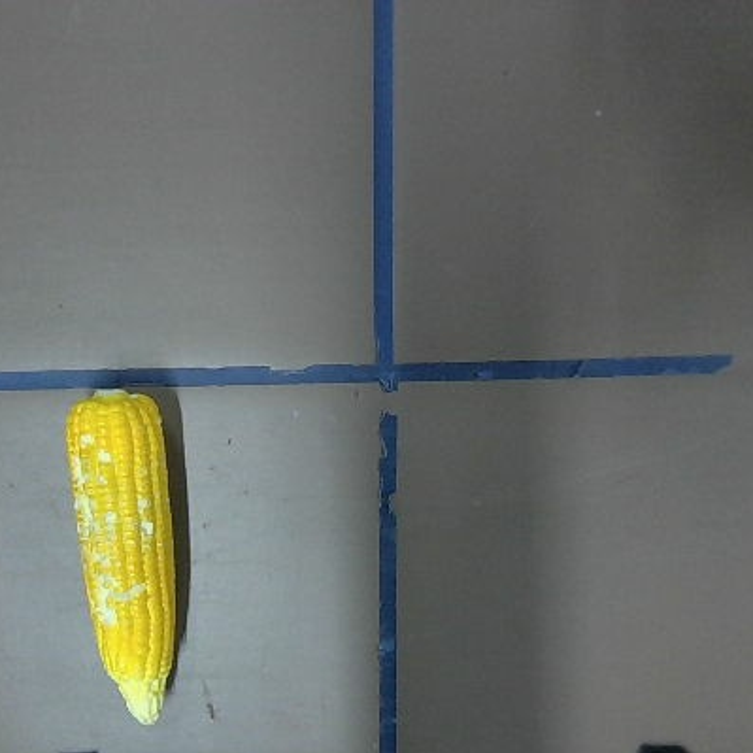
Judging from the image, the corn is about 18.3 centimetres long.
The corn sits 42.8 centimetres from the camera.
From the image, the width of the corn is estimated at 4.6 centimetres.
